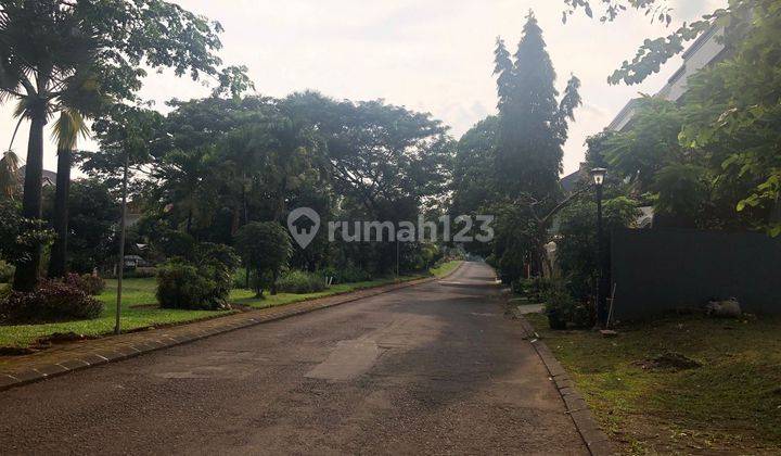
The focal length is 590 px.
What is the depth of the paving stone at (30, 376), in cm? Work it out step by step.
Endpoints: (16, 379), (44, 373)
True size ≈ 33.4 cm
Apparent size = √((44 − 16)² + (379 − 373)²) = 29 px
Depth = focal length × true size / apparent size = 590 × 33.4 / 29 = 679.5 cm
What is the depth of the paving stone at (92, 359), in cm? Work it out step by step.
Endpoints: (81, 362), (107, 357)
True size ≈ 35.8 cm
Apparent size = √((107 − 81)² + (362 − 357)²) = 26 px
Depth = focal length × true size / apparent size = 590 × 35.8 / 26 = 812.4 cm
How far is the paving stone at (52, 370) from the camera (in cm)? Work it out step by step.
Endpoints: (40, 373), (66, 367)
True size ≈ 32.7 cm
Apparent size = √((66 − 40)² + (373 − 367)²) = 27 px
Depth = focal length × true size / apparent size = 590 × 32.7 / 27 = 714.6 cm
